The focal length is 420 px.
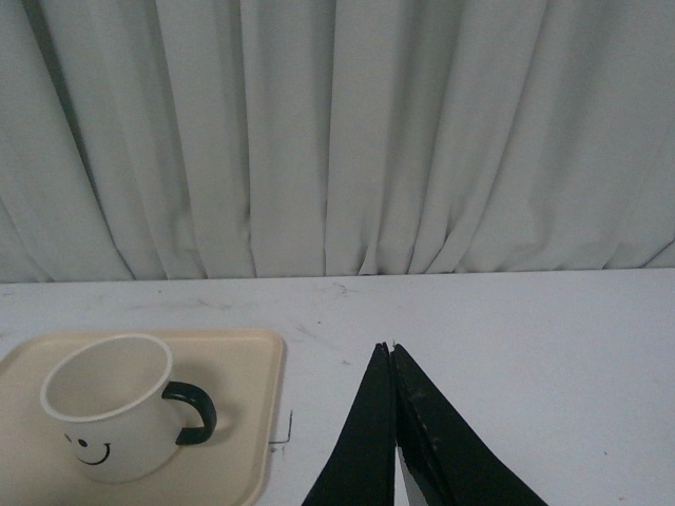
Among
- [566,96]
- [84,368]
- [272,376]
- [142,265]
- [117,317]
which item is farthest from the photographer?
[142,265]

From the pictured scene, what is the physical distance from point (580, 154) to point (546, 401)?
0.999 ft

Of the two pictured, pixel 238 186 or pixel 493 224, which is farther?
pixel 493 224

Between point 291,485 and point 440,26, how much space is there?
18.26 inches

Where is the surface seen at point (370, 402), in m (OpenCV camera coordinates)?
(0.006, 0.027, 0.077)

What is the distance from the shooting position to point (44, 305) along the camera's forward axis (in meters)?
0.56

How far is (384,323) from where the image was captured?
531mm

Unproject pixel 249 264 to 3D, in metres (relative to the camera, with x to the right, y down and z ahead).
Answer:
(-0.127, 0.009, 0.601)

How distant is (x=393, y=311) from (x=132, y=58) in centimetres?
41.4

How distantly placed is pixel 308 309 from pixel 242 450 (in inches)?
8.53

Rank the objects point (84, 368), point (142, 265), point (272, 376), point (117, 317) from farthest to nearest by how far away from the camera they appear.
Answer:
point (142, 265) > point (117, 317) > point (272, 376) > point (84, 368)

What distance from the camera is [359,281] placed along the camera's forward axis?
24.08 inches

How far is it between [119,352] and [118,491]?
0.367 feet

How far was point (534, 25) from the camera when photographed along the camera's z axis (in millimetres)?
427

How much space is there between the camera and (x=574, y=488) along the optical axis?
1.133 ft

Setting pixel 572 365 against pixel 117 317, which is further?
pixel 117 317

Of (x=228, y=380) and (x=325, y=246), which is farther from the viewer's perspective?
(x=325, y=246)

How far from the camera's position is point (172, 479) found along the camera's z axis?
344mm

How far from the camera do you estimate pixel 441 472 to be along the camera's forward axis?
0.206ft

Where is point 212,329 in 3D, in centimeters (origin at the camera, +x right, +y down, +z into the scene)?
(-15.1, 8.6, 50.4)

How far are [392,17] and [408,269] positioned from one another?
0.34 metres

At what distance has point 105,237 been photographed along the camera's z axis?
0.56 meters

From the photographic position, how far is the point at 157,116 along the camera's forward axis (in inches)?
18.26
